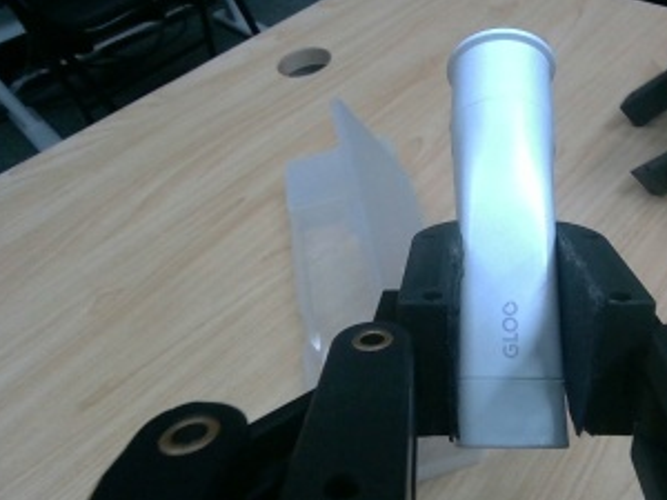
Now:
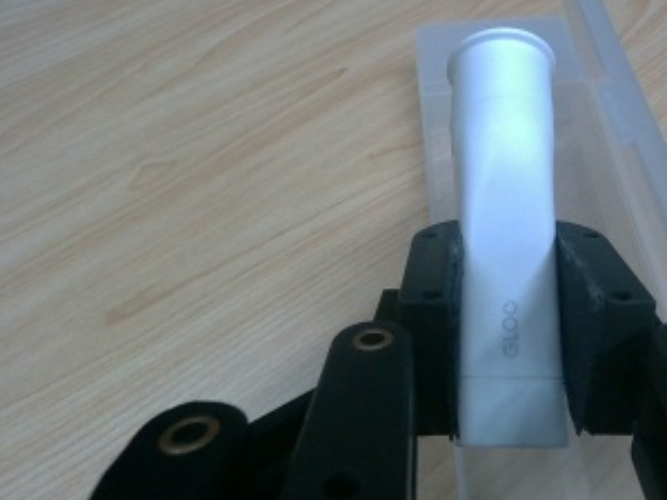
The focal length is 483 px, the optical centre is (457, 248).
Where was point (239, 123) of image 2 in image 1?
[167, 251]
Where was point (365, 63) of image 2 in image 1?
[258, 190]
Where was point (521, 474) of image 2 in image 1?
hidden
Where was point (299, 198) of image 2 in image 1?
[213, 298]
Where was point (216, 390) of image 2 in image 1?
hidden
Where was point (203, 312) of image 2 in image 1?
[149, 389]
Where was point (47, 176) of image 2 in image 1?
[27, 316]
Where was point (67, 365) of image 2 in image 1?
[53, 445]
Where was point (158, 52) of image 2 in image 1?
[104, 209]
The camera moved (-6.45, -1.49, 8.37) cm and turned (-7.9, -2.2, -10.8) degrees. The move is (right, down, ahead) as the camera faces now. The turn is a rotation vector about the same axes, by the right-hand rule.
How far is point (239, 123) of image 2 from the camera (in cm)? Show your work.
In image 1: (167, 251)
Lens distortion: small
With the camera's turn undone = (167, 251) rotated by (7.9, 2.2, 10.8) degrees = (198, 132)
Parallax in x = 198 − 239 = -41 px
Pixels from centre = 198 − 457 = -259 px
Depth = (focal length × move right − pixels from centre × move ahead) ÷ parallax = (483 × (-6.45) − (-259) × 8.37) ÷ (-41) = (-3115.35 − (-2167.83)) ÷ (-41) = -947.52 ÷ (-41) = 23.1 cm
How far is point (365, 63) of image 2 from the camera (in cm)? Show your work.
In image 1: (258, 190)
Lens distortion: small
With the camera's turn undone = (258, 190) rotated by (7.9, 2.2, 10.8) degrees = (294, 87)
Parallax in x = 294 − 365 = -71 px
Pixels from centre = 294 − 457 = -163 px
Depth = (focal length × move right − pixels from centre × move ahead) ÷ parallax = (483 × (-6.45) − (-163) × 8.37) ÷ (-71) = (-3115.35 − (-1364.31)) ÷ (-71) = -1751.04 ÷ (-71) = 24.7 cm
